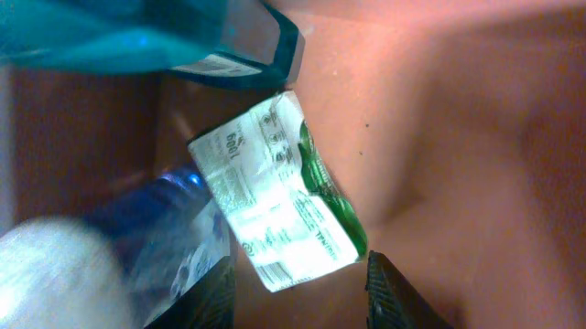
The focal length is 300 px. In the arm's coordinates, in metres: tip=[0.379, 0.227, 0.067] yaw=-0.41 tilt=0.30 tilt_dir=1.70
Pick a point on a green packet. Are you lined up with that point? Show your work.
Green packet: pixel (286, 206)
Spot straight below the gripper: (303, 228)
Error right in the picture ~ -0.008 m
Error up in the picture ~ 0.009 m
Picture right, in the arm's axes = (cos(yaw), sin(yaw)) = (cos(-0.41), sin(-0.41)) = (0.917, -0.399)
Picture up, in the arm's axes = (-sin(yaw), cos(yaw)) = (0.399, 0.917)
Move = error right * picture right + error up * picture up = -0.008 * (0.917, -0.399) + 0.009 * (0.399, 0.917) = (-0.004, 0.011) m
Goal = tip + move = (0.379, 0.227) + (-0.004, 0.011) = (0.375, 0.238) m
Distance to move = sqrt((-0.004)**2 + 0.011**2) = 0.012 m
Lined up (within 0.02 m)? 0.012 < 0.02, so yes
